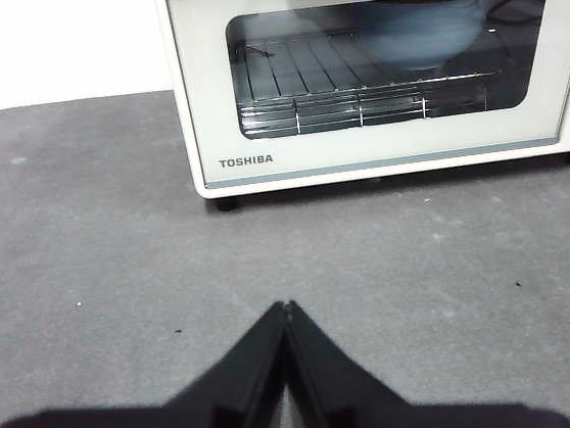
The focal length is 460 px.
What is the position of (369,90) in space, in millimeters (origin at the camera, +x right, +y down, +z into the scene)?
(62, -92, 346)

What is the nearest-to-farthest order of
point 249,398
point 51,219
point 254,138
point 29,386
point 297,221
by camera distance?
point 249,398
point 29,386
point 254,138
point 297,221
point 51,219

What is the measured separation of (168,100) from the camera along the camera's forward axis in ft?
2.20

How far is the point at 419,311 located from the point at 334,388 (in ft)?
0.70

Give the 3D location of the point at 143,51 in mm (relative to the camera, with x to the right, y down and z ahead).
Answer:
(-208, -239, 691)

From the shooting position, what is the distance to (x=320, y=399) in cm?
7.9

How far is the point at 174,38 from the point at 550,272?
28.9 centimetres

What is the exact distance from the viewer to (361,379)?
0.284 feet

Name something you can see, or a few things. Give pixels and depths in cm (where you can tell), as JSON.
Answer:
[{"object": "blue bowl", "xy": [415, 33], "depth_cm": 32.7}, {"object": "oven", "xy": [379, 79]}]

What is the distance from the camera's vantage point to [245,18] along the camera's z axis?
0.31 meters

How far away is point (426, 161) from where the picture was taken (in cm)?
37.7

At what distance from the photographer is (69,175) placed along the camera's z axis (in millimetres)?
486

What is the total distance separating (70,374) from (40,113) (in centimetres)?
51.9

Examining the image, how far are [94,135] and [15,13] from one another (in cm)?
23.6

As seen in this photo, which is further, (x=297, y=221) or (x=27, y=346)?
(x=297, y=221)

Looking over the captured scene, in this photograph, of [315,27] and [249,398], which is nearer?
[249,398]

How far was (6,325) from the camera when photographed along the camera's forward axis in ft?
0.99

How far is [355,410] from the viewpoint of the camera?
0.06 meters
